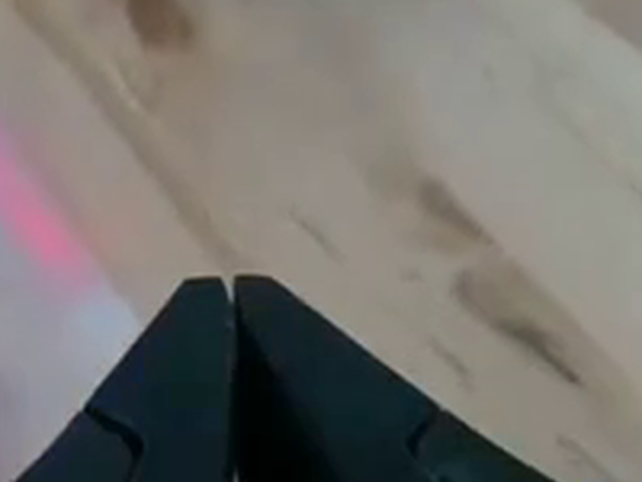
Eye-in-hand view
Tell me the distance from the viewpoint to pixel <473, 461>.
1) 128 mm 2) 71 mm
2) 71 mm
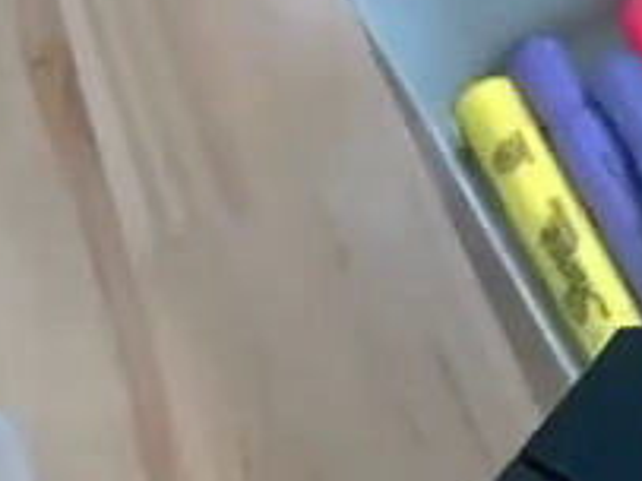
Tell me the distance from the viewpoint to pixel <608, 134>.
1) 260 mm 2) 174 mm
1) 260 mm
